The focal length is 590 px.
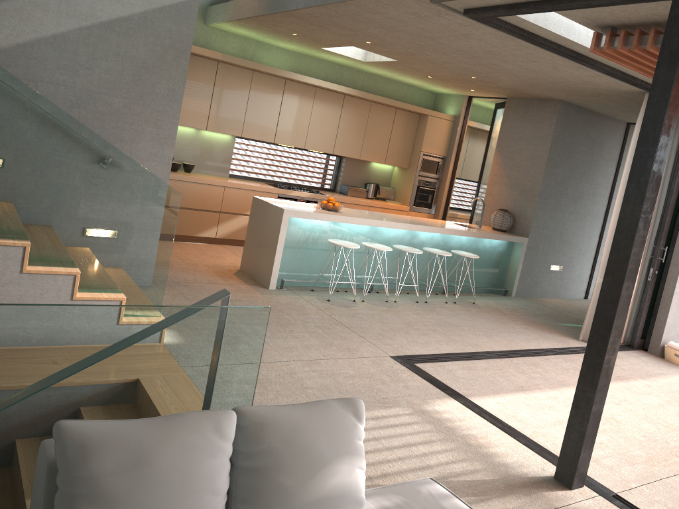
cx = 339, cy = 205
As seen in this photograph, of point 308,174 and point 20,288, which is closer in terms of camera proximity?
point 20,288

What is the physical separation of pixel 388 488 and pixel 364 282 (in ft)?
14.4

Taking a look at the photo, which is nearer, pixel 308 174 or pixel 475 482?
pixel 475 482

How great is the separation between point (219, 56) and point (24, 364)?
6296 millimetres

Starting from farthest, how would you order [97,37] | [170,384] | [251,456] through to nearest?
[97,37]
[170,384]
[251,456]

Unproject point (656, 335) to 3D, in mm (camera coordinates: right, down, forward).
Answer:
(3769, 1545, 6976)

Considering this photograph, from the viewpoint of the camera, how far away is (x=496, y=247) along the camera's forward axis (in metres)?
8.53

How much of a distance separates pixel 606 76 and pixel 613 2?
272 cm

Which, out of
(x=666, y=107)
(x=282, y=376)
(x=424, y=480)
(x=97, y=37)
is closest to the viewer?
(x=424, y=480)

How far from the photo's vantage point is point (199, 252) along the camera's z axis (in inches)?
295

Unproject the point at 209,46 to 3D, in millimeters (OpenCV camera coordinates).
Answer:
(-1817, -2225, 8215)

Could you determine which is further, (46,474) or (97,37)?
(97,37)

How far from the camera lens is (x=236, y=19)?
7205 mm

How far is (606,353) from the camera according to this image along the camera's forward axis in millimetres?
3293

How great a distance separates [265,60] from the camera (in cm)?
870

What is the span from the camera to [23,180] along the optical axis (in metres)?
3.71

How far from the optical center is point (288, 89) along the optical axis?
856 centimetres

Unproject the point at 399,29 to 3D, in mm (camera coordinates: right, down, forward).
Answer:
(609, -1784, 5942)

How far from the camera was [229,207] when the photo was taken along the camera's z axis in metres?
8.16

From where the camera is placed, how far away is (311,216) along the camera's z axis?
256 inches

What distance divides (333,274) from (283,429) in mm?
5044

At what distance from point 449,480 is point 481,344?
2830 millimetres

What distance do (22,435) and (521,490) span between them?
259cm
